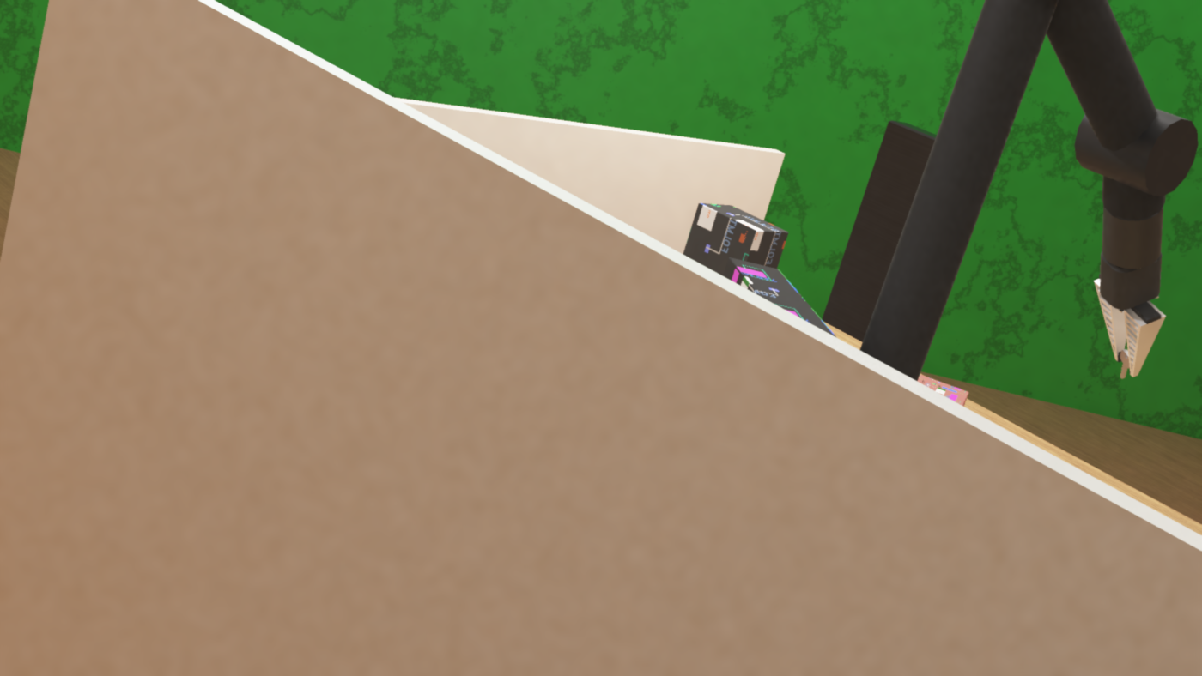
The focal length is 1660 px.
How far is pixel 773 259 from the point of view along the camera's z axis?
207.3cm

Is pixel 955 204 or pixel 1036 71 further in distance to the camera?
pixel 1036 71

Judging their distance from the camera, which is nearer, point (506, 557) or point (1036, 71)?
point (506, 557)

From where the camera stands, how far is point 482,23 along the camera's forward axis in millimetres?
4656

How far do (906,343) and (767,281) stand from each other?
0.193 m

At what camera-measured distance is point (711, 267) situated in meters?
2.076

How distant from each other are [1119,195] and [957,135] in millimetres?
251

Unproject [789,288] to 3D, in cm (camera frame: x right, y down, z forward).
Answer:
(19.1, -5.0, 167.5)

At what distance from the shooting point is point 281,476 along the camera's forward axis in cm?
124.5

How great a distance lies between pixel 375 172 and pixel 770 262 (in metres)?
0.984

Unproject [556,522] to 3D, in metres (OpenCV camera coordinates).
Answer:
(-0.027, 0.113, 1.016)

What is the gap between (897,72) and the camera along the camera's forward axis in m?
4.839

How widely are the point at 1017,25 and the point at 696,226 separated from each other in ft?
2.286

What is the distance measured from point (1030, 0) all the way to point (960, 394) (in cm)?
69.8

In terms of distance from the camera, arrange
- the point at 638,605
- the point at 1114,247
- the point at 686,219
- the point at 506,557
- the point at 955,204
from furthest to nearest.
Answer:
the point at 686,219 > the point at 1114,247 > the point at 955,204 > the point at 506,557 > the point at 638,605

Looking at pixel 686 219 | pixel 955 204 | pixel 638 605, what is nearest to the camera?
pixel 638 605

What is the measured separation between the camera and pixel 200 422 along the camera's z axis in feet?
4.375

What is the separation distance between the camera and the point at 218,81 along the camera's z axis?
4.328 ft

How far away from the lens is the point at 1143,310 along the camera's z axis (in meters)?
1.736

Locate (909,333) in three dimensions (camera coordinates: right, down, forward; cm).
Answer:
(28.5, -0.4, 153.1)

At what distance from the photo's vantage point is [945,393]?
2.023 meters

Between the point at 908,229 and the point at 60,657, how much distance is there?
2.855ft
